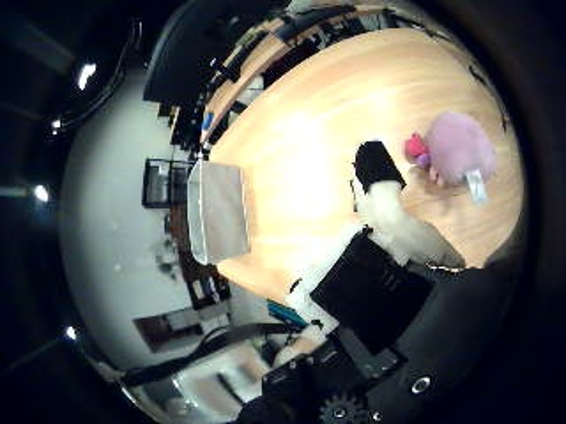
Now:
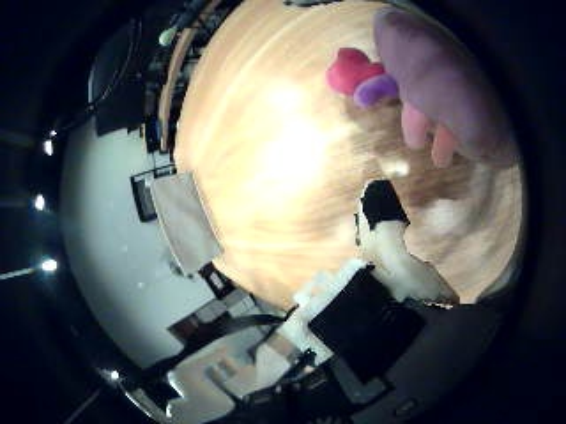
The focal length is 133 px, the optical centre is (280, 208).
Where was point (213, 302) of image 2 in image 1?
[187, 311]
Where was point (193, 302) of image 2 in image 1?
[168, 304]
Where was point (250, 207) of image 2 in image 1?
[319, 205]
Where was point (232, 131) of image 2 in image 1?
[320, 145]
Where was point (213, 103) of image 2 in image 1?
[300, 118]
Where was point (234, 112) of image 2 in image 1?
[326, 132]
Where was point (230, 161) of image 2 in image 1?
[309, 166]
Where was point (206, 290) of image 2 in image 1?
[184, 295]
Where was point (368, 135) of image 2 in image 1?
[416, 169]
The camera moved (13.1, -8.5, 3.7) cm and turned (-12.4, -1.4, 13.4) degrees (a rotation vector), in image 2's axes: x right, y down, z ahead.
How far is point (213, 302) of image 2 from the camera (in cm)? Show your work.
Same point in image 1: (187, 311)
Lens distortion: too large to triangulate
Depth ≈ 224.6 cm
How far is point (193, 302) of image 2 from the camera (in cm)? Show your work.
Same point in image 1: (168, 304)
Lens distortion: too large to triangulate
Depth ≈ 199.9 cm
